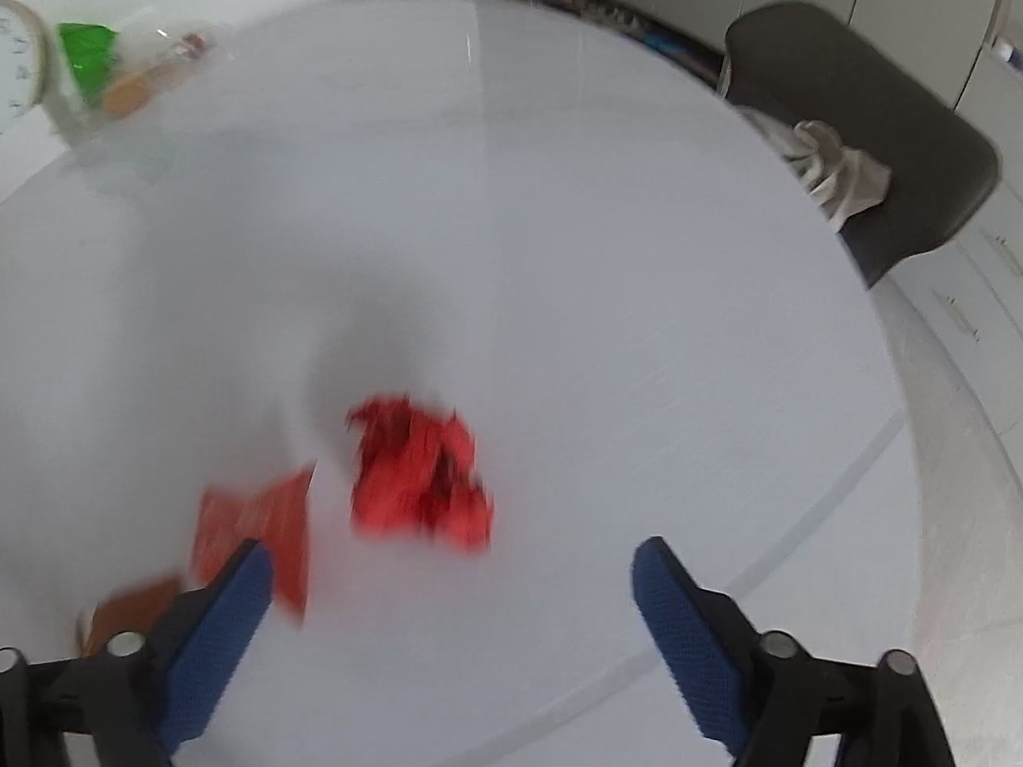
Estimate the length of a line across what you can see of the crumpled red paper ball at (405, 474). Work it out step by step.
True span ≈ 4.0 cm
Endpoints: (356, 474), (475, 474)
Apparent span = 475 - 356 = 119 px
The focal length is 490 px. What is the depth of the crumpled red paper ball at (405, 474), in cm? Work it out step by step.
Distance from the camera = focal length · true span / apparent span = 490 · 4.0 / 119 = 16.5 cm
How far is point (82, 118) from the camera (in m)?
0.388
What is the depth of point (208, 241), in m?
0.272
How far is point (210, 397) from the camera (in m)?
0.222
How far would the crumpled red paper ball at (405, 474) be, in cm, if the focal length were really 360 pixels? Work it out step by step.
Distance from the camera = focal length · true span / apparent span = 360 · 4.0 / 119 = 12.1 cm
